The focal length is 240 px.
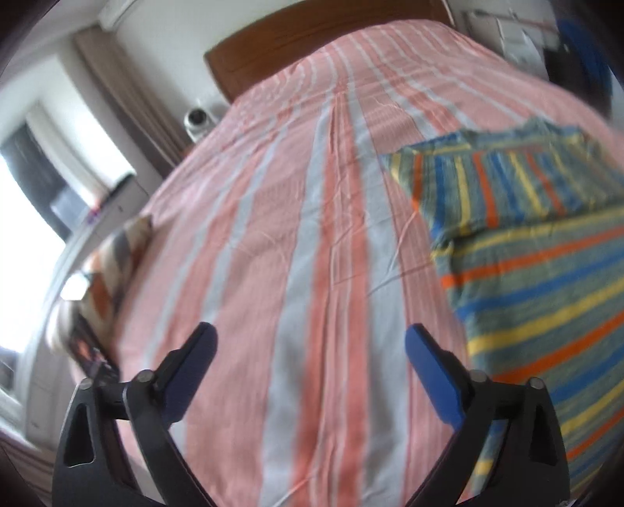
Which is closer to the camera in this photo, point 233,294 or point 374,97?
point 233,294

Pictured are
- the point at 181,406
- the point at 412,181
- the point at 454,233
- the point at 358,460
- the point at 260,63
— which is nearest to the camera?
the point at 181,406

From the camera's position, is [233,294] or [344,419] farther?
[233,294]

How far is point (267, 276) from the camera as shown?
0.234 m

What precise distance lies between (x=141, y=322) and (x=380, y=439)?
33.2cm

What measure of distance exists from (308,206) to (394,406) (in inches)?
8.82

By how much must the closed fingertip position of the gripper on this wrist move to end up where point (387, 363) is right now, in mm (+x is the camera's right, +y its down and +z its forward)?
(51, 33, 10)

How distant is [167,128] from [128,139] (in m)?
0.399

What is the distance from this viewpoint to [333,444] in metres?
0.120

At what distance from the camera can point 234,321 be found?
21.4cm

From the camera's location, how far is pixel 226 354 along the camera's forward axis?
7.63 inches

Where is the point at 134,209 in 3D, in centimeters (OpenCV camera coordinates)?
(-146.0, -40.5, 159.1)

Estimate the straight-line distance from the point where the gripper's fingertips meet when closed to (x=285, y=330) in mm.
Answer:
65

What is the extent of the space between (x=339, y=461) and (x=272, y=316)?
13.1 cm

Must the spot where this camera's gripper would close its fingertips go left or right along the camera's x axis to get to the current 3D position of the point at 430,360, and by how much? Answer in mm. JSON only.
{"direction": "right", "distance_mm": 48}

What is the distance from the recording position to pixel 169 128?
1712mm

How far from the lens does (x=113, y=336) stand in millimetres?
297

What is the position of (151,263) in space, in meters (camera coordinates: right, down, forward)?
(-0.293, 0.010, 0.379)

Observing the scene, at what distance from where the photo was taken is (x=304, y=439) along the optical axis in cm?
12.9

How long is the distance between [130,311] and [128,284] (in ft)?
0.339

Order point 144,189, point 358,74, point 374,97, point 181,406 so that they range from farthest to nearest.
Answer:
point 144,189 > point 358,74 > point 374,97 > point 181,406

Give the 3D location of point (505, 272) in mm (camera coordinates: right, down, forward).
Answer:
(140, 10, 130)

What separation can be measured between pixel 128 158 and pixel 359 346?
91.37 inches

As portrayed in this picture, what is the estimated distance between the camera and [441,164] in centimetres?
23.3

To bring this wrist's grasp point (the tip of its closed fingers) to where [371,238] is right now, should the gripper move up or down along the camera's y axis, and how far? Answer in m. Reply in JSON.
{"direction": "up", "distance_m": 0.052}

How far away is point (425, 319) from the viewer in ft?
0.480
